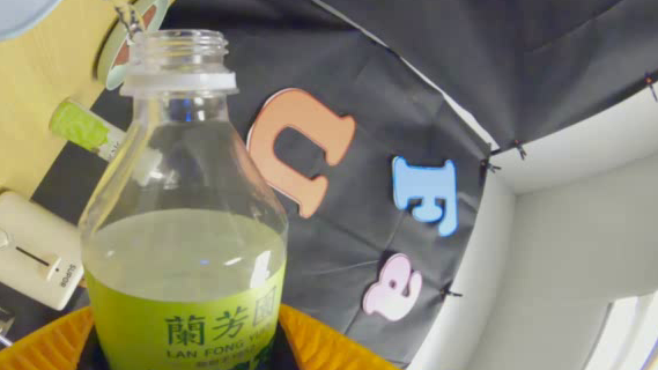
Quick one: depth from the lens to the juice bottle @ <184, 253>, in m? 0.089
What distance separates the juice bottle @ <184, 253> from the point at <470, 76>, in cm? 134.2
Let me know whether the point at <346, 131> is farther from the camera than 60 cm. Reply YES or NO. YES
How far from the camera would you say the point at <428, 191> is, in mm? 1293
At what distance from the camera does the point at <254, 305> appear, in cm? 10.1
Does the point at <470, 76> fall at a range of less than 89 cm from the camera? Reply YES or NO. NO
